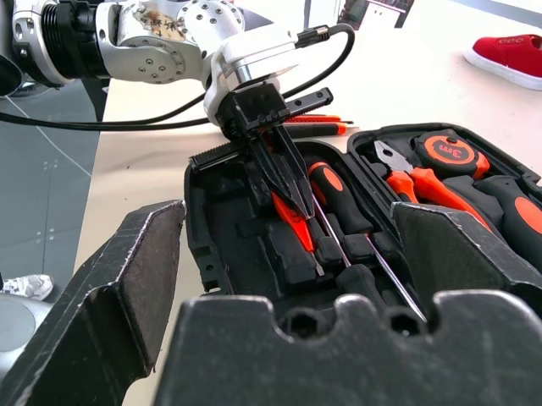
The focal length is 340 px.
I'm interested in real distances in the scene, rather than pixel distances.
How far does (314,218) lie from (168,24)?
189mm

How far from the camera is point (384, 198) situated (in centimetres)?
26.2

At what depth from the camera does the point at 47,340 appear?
0.173 feet

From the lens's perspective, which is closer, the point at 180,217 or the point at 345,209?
the point at 180,217

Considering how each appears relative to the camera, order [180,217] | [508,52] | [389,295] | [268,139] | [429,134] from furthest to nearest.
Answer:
[508,52]
[429,134]
[268,139]
[389,295]
[180,217]

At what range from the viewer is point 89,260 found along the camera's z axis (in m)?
0.064

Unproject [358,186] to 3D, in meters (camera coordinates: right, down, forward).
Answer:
(0.074, -0.012, 0.275)

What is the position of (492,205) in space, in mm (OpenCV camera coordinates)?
(176, 4, 261)

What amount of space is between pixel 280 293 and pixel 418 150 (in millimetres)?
201

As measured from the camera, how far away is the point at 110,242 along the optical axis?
2.67 inches

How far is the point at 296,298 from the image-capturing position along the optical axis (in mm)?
211

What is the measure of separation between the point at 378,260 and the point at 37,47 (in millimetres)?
292

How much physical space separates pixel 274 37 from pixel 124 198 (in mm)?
180

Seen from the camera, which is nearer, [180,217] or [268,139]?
[180,217]

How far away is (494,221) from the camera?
0.249 metres

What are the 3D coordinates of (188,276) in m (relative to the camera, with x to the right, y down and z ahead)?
(-0.054, 0.051, 0.229)

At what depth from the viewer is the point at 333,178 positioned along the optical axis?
277 mm

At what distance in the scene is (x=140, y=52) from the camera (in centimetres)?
26.2

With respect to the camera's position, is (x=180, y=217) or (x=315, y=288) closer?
(x=180, y=217)

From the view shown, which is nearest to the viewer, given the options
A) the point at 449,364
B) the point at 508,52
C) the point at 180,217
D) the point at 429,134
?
the point at 449,364

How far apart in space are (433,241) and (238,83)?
165 millimetres

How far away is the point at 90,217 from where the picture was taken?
10.58 inches

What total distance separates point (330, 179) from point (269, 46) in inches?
4.59
